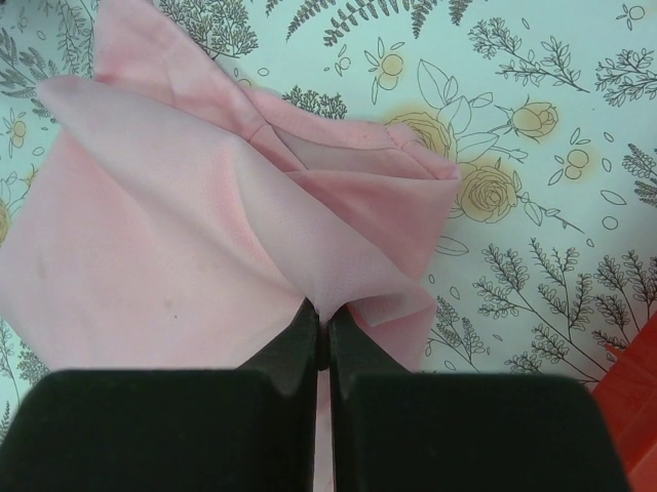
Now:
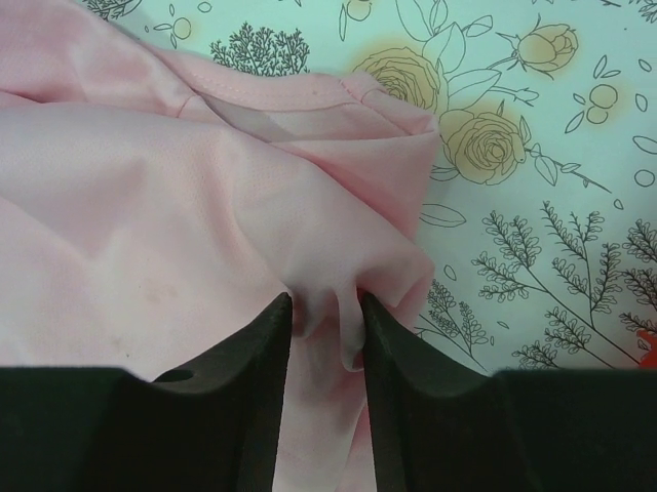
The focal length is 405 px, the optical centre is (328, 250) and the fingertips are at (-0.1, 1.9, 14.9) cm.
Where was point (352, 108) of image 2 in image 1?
[394, 152]
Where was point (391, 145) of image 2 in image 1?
[421, 185]
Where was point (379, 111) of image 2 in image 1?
[415, 157]
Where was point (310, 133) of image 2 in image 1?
[356, 167]
